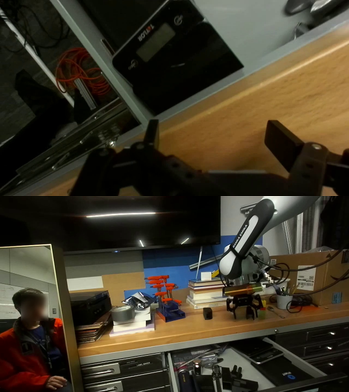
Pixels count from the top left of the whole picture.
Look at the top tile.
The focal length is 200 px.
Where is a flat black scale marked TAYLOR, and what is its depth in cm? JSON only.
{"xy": [174, 54], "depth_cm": 29.0}
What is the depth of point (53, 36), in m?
1.18
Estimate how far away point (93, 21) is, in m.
0.31
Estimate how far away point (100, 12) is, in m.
0.29
